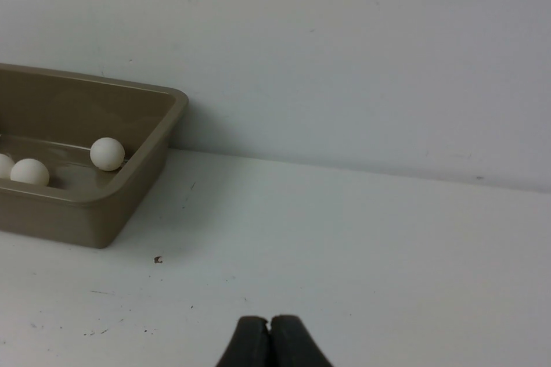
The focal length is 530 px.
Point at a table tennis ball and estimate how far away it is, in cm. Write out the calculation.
Location: (107, 150)
Endpoints: (99, 168), (114, 139)
Span in the image = sqrt((114 - 99)^2 + (168 - 139)^2) = 33 px
Real span: about 3.9 cm
Depth = focal length * real span / span in the image = 530 * 3.9 / 33 = 62.6 cm
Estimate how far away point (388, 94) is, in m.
0.593
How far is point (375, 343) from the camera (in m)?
0.454
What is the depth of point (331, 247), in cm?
54.7
